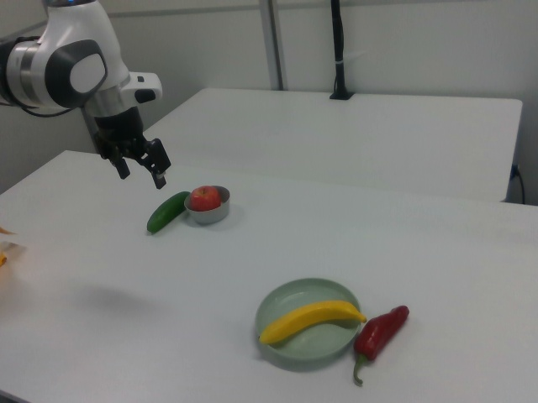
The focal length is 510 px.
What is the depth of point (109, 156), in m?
0.977
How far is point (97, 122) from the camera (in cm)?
87.3
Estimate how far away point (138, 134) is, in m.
0.895
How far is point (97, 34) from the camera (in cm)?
76.6
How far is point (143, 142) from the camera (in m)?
0.904
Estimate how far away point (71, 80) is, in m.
0.716
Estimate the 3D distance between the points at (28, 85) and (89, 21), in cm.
13.1
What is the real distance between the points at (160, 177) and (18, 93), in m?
0.285
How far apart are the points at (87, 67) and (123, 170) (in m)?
0.292
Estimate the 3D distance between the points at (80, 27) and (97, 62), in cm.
5.4
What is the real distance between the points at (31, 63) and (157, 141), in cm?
24.7
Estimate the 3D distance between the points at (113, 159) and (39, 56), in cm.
28.6
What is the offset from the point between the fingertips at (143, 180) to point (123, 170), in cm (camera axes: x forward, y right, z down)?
0.9, -4.0, -2.2
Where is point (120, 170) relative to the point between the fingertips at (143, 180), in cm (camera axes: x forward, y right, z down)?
0.2, -4.5, -2.0
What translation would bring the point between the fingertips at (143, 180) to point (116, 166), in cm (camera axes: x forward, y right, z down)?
-0.6, -5.0, -2.7
